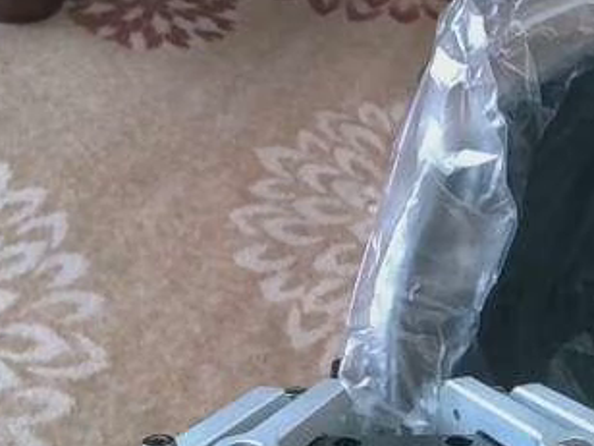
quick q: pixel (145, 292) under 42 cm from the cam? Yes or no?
no
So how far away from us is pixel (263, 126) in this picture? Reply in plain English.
Estimated at 84.5 cm.
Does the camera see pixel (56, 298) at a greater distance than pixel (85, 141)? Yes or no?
no
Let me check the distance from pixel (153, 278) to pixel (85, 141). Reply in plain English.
Around 18.7 cm.
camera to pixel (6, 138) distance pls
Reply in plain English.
Around 77.3 cm.
